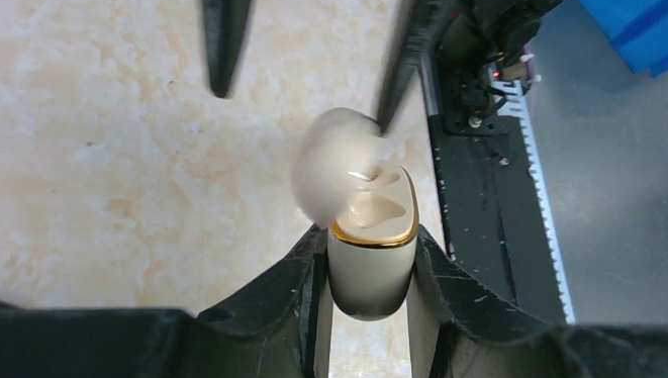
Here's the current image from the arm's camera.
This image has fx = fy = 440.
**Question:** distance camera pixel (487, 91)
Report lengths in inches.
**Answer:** Pixel (487, 91) has a depth from the camera of 18.3 in.

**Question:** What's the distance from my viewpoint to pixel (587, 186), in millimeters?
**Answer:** Looking through the camera, pixel (587, 186) is about 479 mm away.

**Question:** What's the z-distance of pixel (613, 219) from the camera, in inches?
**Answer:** Relative to the camera, pixel (613, 219) sits at a depth of 18.6 in.

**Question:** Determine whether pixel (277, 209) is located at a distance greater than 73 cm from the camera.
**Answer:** nope

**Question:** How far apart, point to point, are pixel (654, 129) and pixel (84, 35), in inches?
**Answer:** Taking depth into account, pixel (654, 129) and pixel (84, 35) are 26.0 in apart.

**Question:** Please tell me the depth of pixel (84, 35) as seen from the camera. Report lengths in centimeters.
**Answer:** Seen from the camera, pixel (84, 35) lies at a depth of 38.5 cm.

